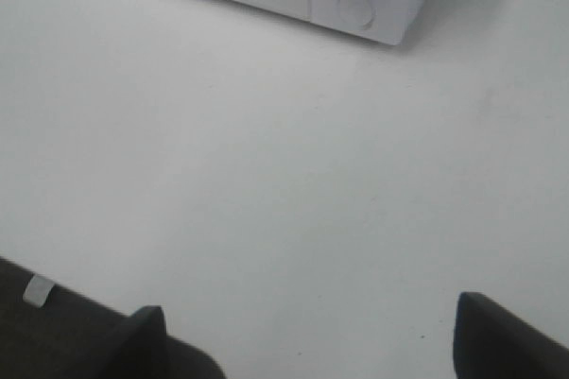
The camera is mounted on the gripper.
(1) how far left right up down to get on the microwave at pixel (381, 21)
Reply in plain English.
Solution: The offset is 79 mm right and 78 mm up.
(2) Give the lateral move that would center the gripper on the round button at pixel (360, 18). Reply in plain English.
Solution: Best guess: 61 mm right.
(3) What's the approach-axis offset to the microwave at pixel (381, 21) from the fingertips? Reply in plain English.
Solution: About 359 mm, forward only.
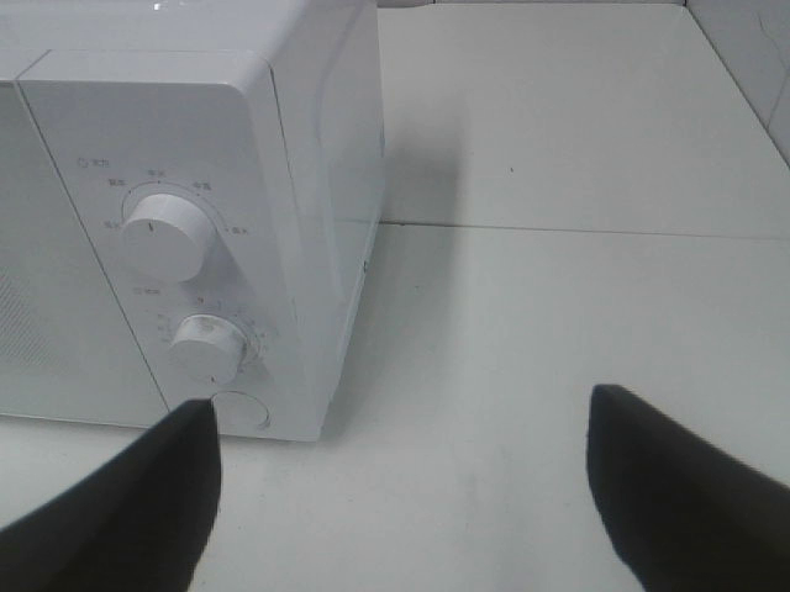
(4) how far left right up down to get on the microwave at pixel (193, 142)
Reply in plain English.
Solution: The offset is 77 mm left and 33 mm up.
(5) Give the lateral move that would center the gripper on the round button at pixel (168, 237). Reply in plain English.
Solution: Best guess: 92 mm left.
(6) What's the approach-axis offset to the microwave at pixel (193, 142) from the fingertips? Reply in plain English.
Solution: About 150 mm, forward only.
